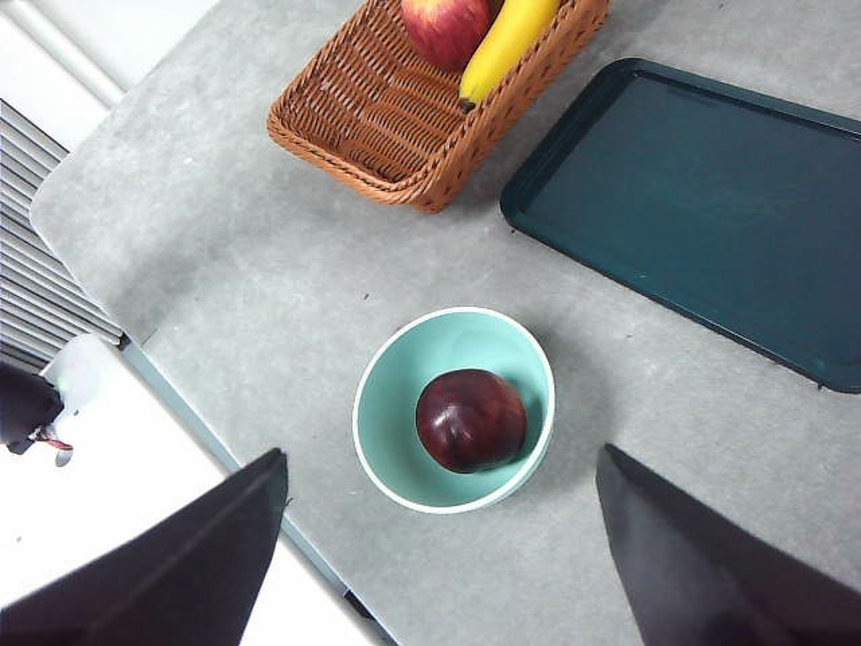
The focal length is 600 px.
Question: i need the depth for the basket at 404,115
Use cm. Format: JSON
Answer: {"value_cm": 53.1}

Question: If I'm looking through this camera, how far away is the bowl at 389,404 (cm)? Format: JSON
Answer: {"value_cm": 37.5}

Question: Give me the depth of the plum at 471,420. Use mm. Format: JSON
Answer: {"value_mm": 326}

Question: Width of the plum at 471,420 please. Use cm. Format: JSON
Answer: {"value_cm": 6.4}

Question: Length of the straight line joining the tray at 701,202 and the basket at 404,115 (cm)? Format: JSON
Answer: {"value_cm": 26.4}

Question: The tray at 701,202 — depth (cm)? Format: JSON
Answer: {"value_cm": 39.5}

